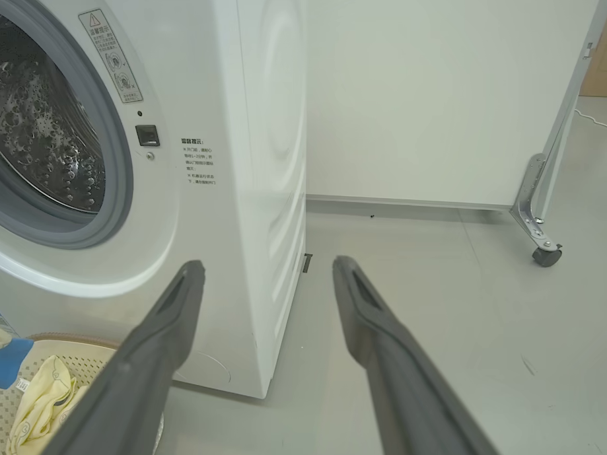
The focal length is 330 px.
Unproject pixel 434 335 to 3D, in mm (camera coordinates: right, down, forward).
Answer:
(261, 217, 688)

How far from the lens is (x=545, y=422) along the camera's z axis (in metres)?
0.55

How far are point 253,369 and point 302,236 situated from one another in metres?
0.38

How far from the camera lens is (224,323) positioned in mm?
432

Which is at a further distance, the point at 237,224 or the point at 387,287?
the point at 387,287

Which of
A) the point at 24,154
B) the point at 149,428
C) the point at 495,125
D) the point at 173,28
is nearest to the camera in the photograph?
the point at 149,428

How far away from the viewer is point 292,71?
0.48 meters

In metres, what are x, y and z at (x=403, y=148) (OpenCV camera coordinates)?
(0.267, -0.213, 0.920)

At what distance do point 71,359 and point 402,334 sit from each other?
0.62 meters

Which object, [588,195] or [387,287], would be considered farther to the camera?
[588,195]

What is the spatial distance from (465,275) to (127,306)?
750mm

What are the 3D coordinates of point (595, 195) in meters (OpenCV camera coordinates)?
(0.966, -0.106, 1.161)

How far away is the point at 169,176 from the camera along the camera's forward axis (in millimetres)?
331

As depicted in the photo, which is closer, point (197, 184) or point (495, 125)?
point (197, 184)

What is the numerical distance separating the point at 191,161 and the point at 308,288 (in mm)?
549

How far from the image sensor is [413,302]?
0.76m

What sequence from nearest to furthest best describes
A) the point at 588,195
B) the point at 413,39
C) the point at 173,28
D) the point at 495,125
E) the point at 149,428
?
the point at 149,428
the point at 173,28
the point at 413,39
the point at 495,125
the point at 588,195

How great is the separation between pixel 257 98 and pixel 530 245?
2.983 feet

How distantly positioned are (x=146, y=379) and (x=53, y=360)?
0.62 metres

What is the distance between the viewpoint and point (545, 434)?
528mm

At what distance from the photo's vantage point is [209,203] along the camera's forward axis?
0.33 meters

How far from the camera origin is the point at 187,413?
0.54 metres

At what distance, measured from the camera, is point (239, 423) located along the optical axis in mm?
531
